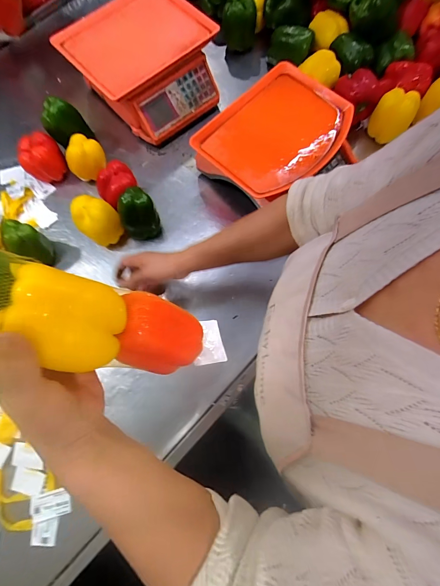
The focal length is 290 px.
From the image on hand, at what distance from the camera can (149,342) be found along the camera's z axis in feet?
0.90

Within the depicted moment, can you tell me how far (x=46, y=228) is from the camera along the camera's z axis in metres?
0.64

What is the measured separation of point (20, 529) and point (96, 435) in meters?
0.44

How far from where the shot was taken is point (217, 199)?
0.66 m

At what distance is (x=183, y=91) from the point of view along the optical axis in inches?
25.70

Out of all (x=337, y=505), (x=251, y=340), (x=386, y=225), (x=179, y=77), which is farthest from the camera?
(x=179, y=77)

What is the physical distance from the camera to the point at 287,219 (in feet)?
1.37

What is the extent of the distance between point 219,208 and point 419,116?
1.569ft

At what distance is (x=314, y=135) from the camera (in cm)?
59.4

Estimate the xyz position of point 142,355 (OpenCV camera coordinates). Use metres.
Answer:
(-0.075, 0.061, 0.278)

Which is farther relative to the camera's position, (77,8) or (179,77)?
(77,8)

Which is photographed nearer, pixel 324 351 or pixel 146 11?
pixel 324 351

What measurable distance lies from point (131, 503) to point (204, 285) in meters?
0.42

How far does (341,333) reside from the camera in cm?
22.8

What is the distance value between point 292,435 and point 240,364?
1.064 feet

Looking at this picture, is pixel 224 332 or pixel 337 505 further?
pixel 224 332

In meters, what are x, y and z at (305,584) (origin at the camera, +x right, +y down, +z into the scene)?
(0.052, 0.179, 0.175)

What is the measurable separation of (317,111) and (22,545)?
0.98 metres

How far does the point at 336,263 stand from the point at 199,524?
259 millimetres

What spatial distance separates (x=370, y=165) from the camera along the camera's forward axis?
11.52 inches

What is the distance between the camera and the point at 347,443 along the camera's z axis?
18.7 centimetres

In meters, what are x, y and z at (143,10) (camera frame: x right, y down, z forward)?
(-0.172, -0.635, 0.640)

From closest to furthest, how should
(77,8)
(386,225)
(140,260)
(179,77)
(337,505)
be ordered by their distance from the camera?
(337,505), (386,225), (140,260), (179,77), (77,8)
